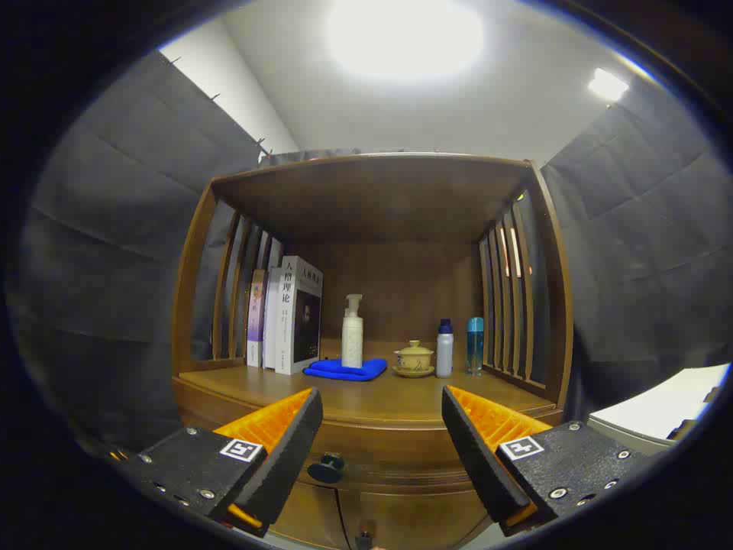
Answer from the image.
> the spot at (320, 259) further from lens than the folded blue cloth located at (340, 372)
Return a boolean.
True
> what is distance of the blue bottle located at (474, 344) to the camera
Approximately 47.4 centimetres.
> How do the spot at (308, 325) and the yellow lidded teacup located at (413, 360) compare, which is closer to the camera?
The yellow lidded teacup located at (413, 360).
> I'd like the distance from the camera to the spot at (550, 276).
Approximately 25.9 centimetres.
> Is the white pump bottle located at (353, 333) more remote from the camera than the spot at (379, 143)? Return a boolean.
False
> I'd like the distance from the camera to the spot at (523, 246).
Approximately 34.7 centimetres.
